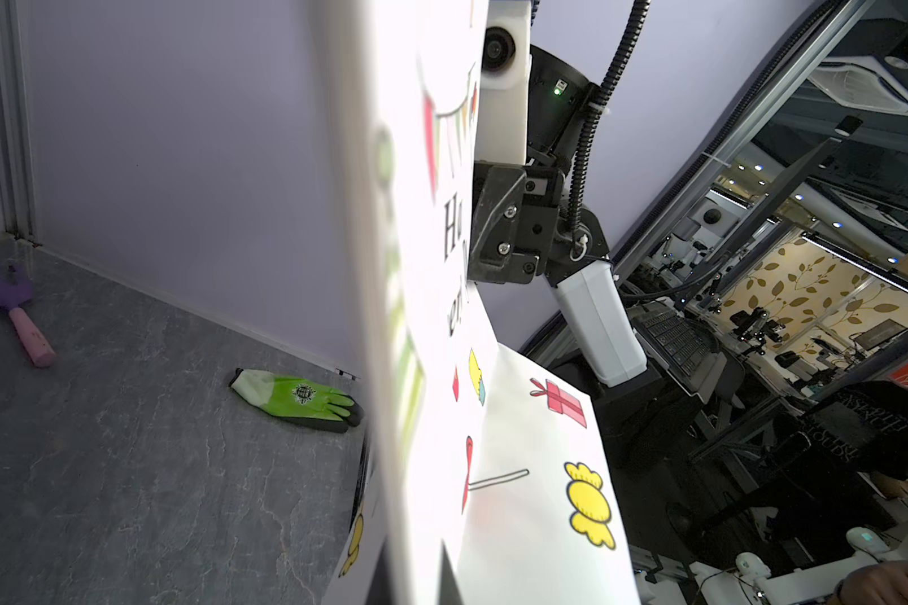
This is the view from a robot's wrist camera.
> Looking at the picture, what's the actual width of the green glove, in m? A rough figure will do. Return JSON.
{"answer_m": 0.08}
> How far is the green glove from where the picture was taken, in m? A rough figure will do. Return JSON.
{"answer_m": 0.68}
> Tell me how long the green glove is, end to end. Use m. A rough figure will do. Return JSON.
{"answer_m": 0.24}
